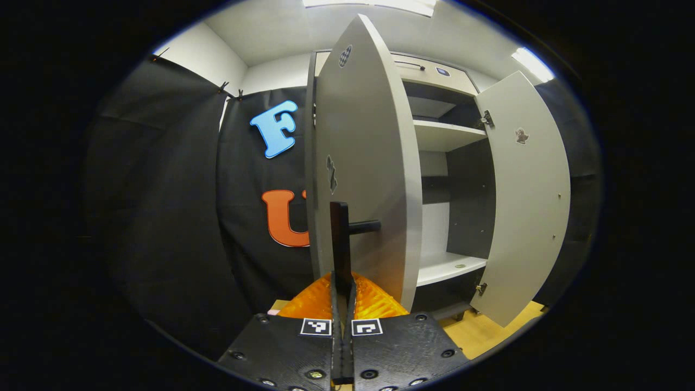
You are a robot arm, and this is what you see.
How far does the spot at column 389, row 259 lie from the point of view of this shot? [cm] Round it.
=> About 13 cm.
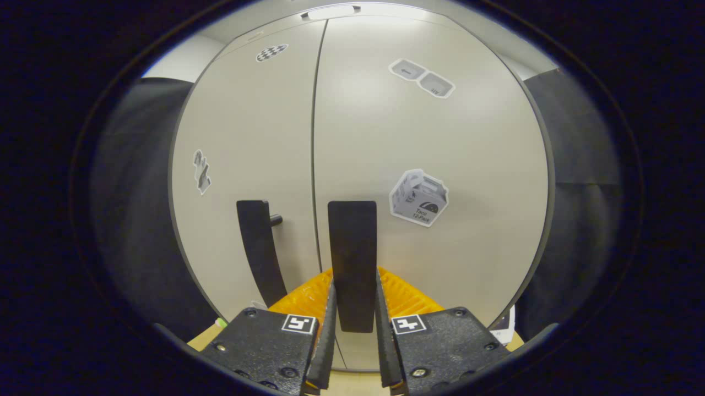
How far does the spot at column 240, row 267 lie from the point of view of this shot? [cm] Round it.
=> About 16 cm.
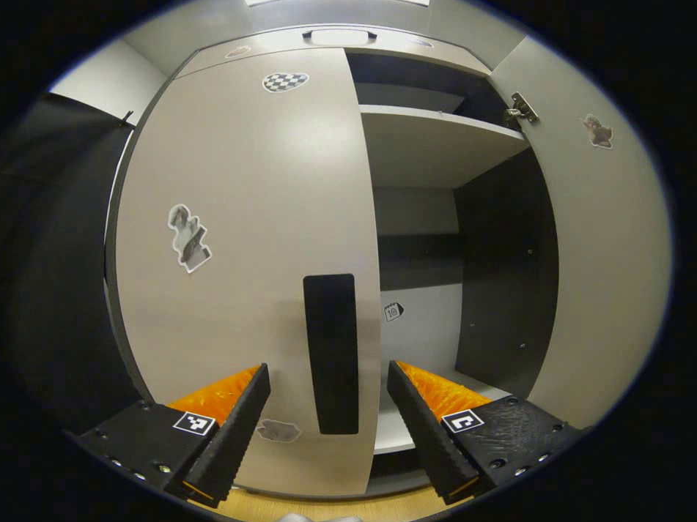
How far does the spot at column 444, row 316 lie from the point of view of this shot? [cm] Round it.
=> About 48 cm.
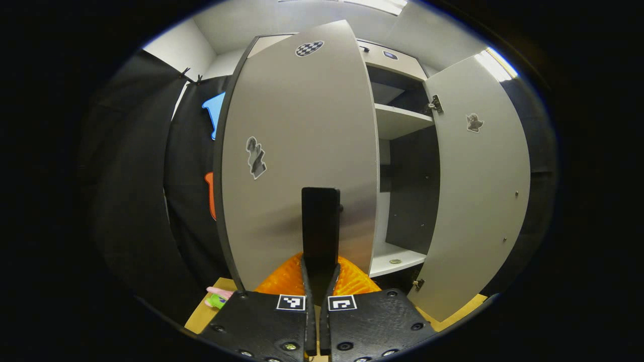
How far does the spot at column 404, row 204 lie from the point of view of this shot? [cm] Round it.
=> About 50 cm.
